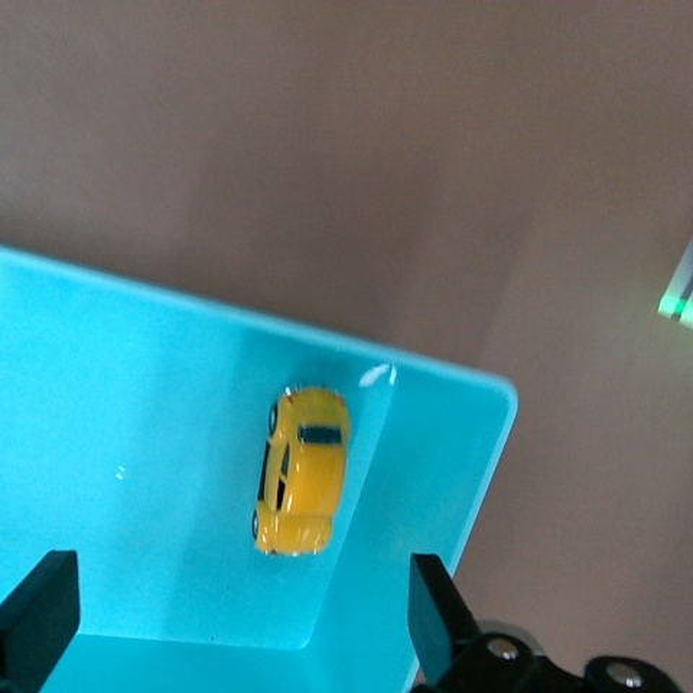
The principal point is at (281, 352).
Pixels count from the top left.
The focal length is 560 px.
> Give the position of the yellow beetle car in the camera frame (x right, y down, z forward), in centimetres.
(1.2, 6.1, 30.3)
